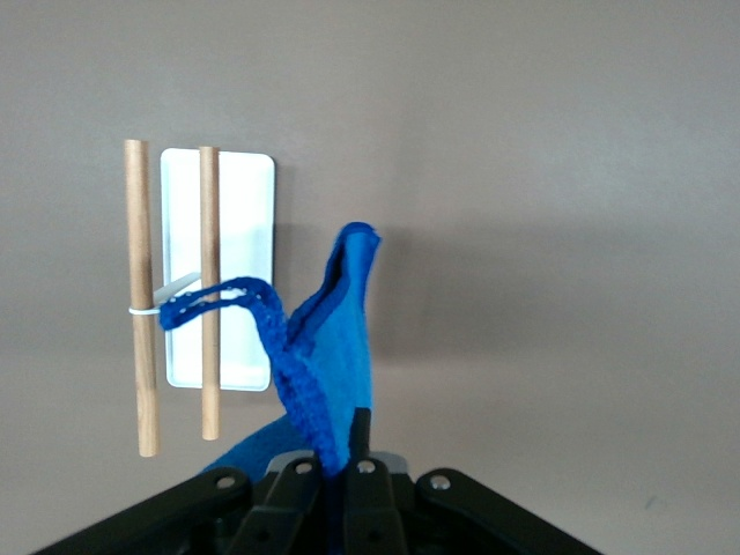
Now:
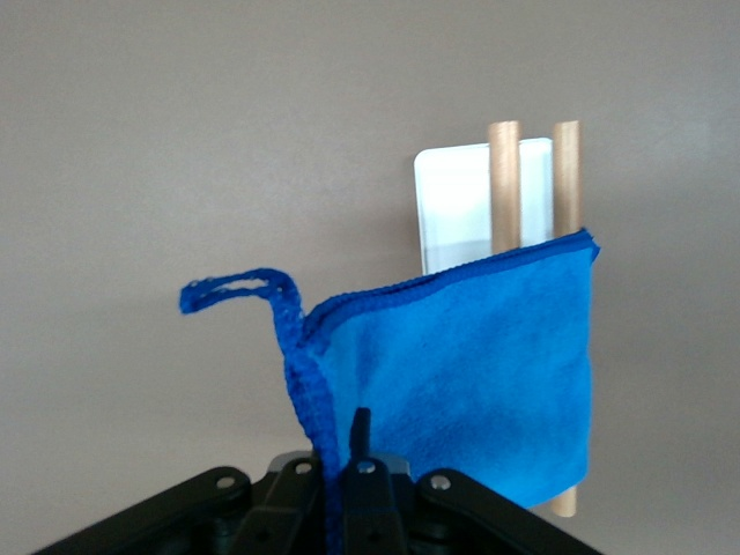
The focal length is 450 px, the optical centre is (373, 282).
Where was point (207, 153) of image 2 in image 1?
out of view
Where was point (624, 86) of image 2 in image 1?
[335, 124]
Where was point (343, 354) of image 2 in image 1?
moved
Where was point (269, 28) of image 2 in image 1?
[50, 23]
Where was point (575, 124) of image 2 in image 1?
[210, 148]
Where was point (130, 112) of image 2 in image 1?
out of view
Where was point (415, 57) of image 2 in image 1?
[172, 72]
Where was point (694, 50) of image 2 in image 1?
[388, 107]
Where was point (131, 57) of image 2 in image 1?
out of view
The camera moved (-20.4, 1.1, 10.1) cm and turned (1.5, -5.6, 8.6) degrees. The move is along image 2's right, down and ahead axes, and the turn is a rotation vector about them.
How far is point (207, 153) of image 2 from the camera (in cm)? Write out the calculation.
Same point in image 1: out of view, so can't triangulate
Depth ≈ 35.4 cm
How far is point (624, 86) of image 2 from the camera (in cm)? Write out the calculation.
Same point in image 1: (335, 124)
Lens distortion: small
With the camera's turn undone = (335, 124) rotated by (-1.5, 5.6, -8.6) degrees = (357, 142)
Parallax in x = 357 − 624 = -267 px
Pixels from centre = 357 − 373 = -16 px
Depth = (focal length × move right − pixels from centre × move ahead) ÷ parallax = (450 × (-20.4) − (-16) × 10.1) ÷ (-267) = (-9180 − (-161.6)) ÷ (-267) = -9018.4 ÷ (-267) = 33.8 cm
